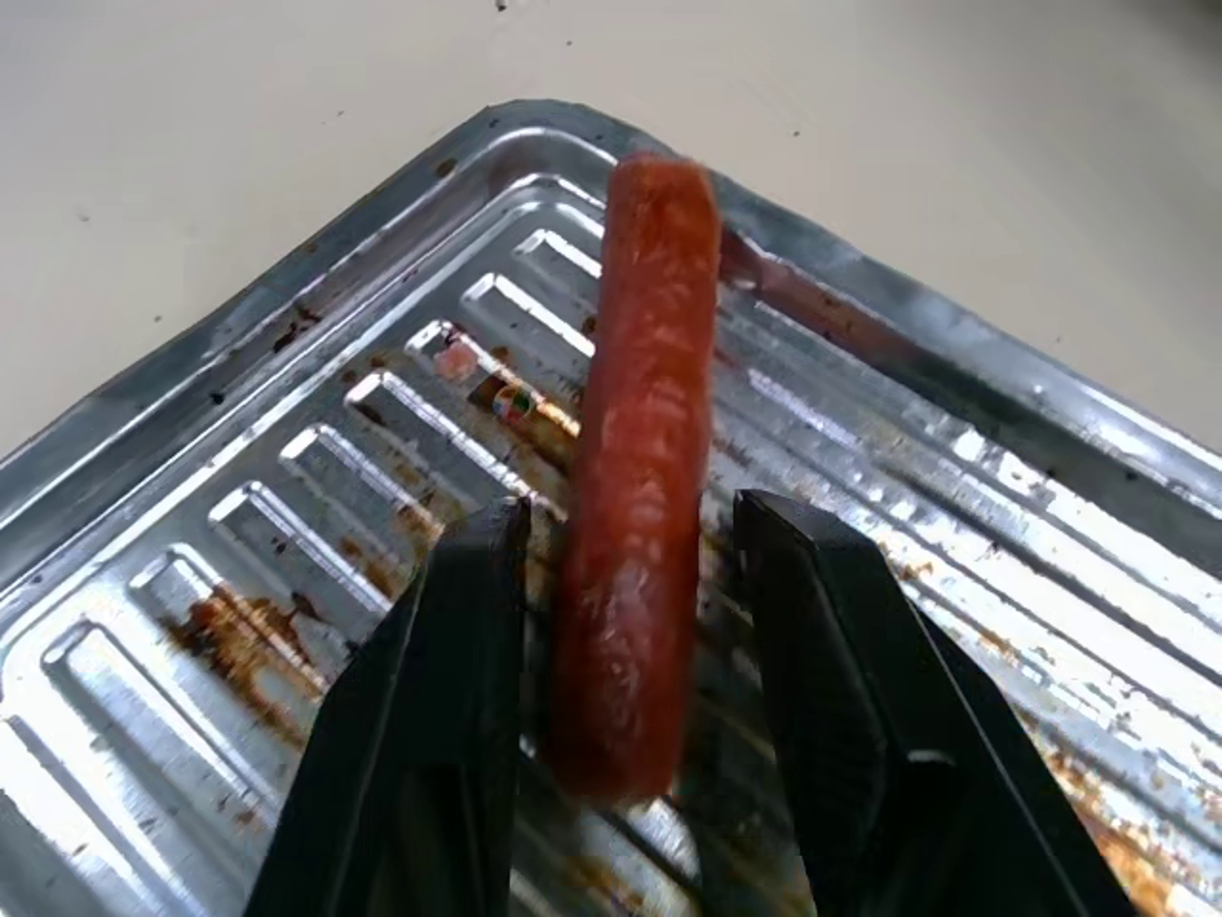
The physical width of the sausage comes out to 1.7 centimeters.
